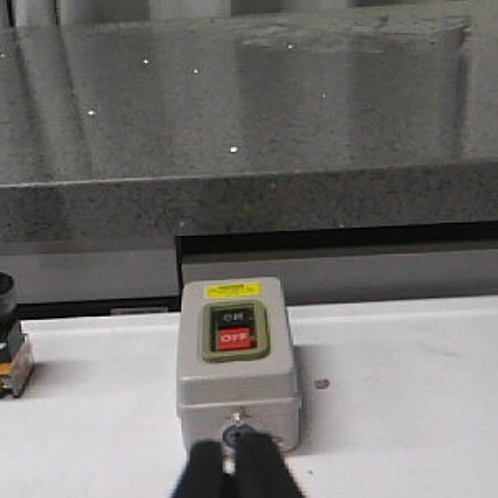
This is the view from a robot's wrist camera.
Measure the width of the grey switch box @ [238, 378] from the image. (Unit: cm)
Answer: That'd be about 5.6 cm.
